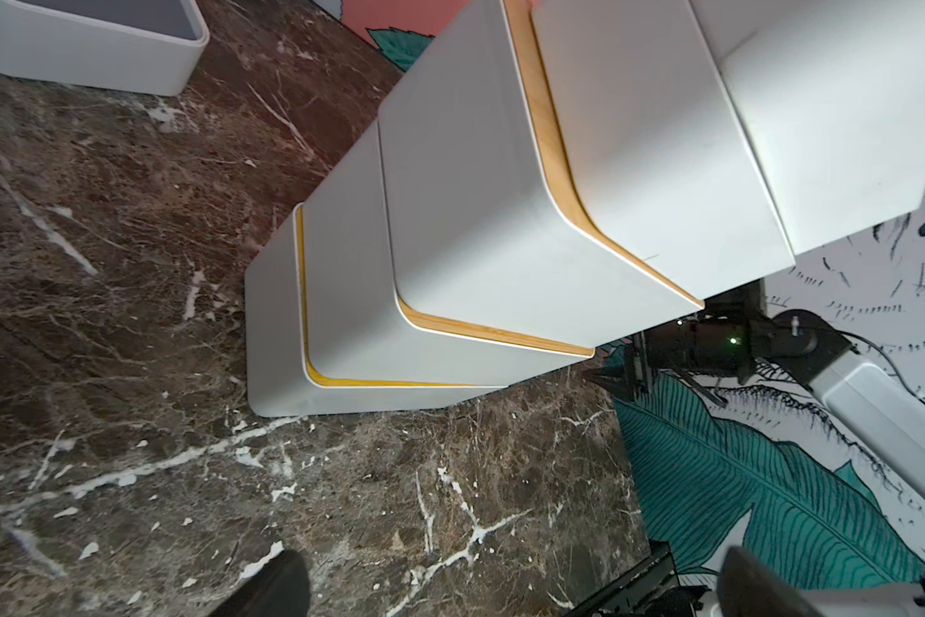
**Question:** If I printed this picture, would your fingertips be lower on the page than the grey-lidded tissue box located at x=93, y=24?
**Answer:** Yes.

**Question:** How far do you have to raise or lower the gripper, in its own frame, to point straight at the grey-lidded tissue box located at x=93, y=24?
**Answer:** You'd move 12.9 cm up.

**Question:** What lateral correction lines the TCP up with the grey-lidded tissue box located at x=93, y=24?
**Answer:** Maybe 26.2 cm left.

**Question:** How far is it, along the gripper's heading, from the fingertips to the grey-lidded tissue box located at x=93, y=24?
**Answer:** 25.7 cm more.

